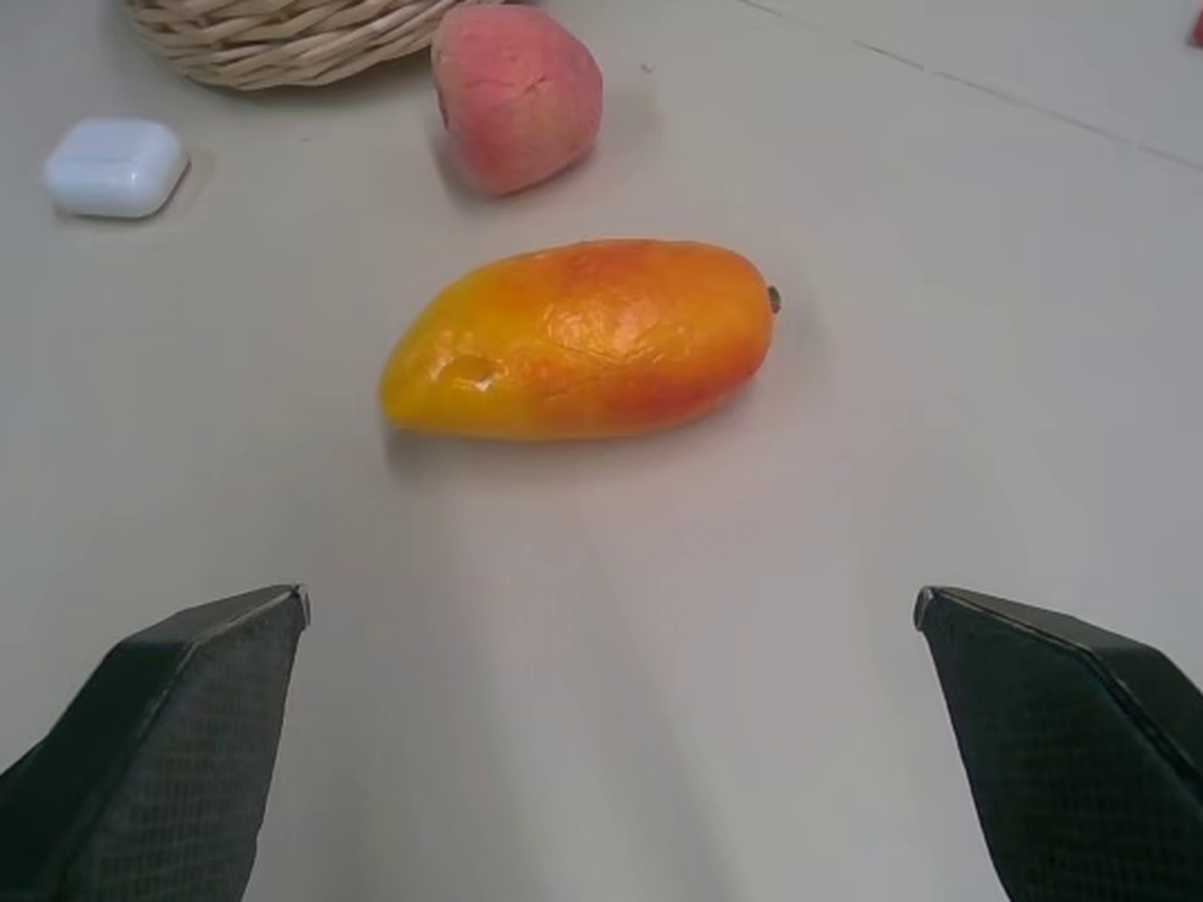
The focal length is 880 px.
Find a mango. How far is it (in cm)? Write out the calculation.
Position in the image: (594, 340)
Opposite edges: (402, 339), (771, 339)
Apparent size = 771 - 402 = 369 px
True size: about 9.9 cm
Depth = focal length * true size / apparent size = 880 * 9.9 / 369 = 23.6 cm
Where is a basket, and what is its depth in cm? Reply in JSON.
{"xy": [222, 43], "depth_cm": 34.2}
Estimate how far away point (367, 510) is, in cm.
26.7
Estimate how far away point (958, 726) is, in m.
0.09
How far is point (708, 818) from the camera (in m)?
0.21
